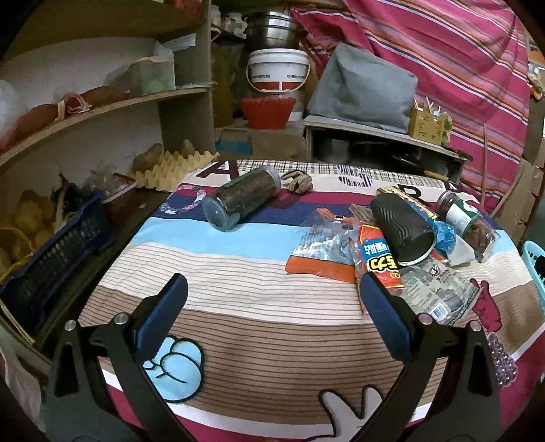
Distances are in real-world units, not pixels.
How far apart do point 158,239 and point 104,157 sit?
52.5 cm

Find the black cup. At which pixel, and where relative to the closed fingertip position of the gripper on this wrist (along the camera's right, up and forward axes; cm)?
(402, 231), offset (13.6, 1.9, 6.0)

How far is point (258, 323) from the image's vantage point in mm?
178

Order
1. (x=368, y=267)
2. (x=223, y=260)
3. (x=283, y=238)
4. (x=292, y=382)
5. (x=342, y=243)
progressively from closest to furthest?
(x=292, y=382)
(x=368, y=267)
(x=342, y=243)
(x=223, y=260)
(x=283, y=238)

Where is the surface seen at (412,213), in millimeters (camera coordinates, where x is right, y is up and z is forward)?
(159, 4, 202)

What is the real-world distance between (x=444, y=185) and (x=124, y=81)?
0.92 meters

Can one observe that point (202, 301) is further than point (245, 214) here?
No

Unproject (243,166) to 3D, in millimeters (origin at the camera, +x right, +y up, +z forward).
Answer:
(-64, 113, 460)

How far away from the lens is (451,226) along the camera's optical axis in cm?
22.5

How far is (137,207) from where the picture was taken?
1.656ft

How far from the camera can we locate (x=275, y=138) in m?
0.71

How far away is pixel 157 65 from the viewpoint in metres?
0.41

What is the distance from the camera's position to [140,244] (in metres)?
0.25

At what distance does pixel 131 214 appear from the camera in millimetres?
476

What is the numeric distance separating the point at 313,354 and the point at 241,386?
67 mm

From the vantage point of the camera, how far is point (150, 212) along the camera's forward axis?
1.618 feet

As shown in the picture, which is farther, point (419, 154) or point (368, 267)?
point (419, 154)

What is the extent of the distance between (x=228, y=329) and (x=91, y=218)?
0.38 metres
